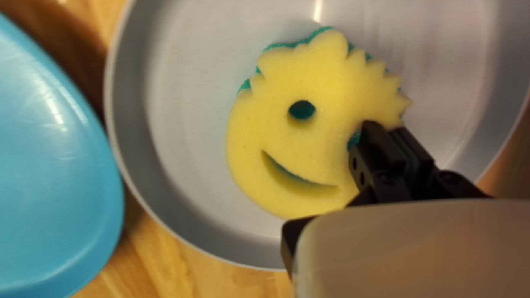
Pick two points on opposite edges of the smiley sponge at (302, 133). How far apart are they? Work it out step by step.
True size ≈ 9.8 cm
Endpoints: (257, 203), (358, 48)
Apparent size = √((358 - 257)² + (203 - 48)²) = 185 px
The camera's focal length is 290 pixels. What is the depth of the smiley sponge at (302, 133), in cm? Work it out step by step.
Distance from the camera = focal length · true size / apparent size = 290 · 9.8 / 185 = 15.4 cm
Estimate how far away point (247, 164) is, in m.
0.16
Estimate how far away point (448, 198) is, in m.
0.10
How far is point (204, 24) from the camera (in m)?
0.16
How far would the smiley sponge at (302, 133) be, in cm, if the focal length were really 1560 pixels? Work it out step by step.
Distance from the camera = focal length · true size / apparent size = 1560 · 9.8 / 185 = 82.6 cm
